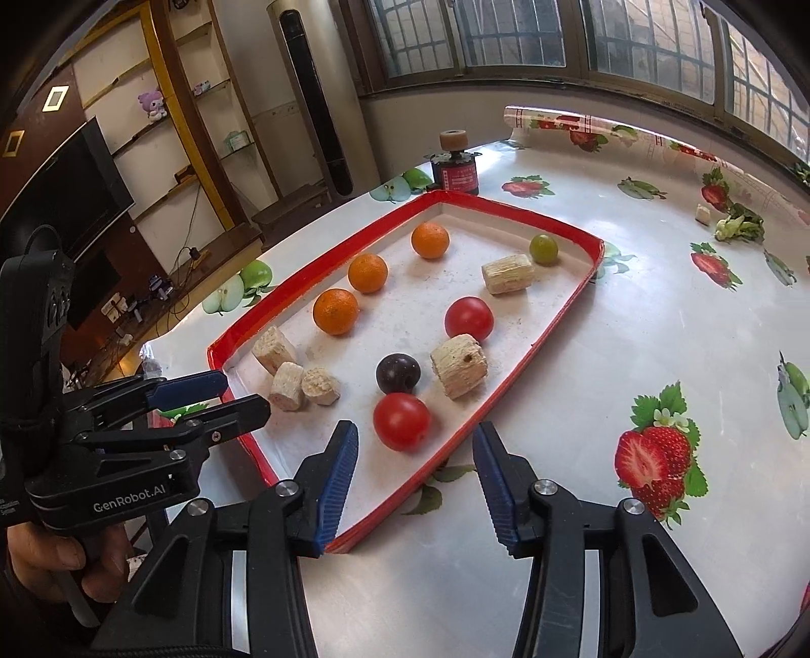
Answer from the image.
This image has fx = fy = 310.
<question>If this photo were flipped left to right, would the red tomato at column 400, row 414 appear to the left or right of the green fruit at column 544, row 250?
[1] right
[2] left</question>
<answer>[1]</answer>
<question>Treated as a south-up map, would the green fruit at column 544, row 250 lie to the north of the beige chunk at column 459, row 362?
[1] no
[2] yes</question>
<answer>[1]</answer>
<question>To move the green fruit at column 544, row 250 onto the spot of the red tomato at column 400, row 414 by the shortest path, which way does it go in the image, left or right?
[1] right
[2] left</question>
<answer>[2]</answer>
